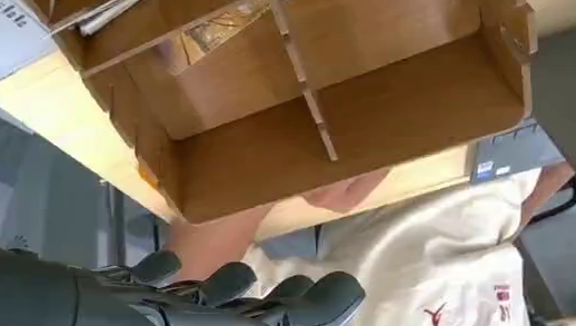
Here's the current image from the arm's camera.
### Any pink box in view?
nope

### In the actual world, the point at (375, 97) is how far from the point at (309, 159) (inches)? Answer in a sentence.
A straight line from the point at (375, 97) to the point at (309, 159) would be 2.0 in long.

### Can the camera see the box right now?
yep

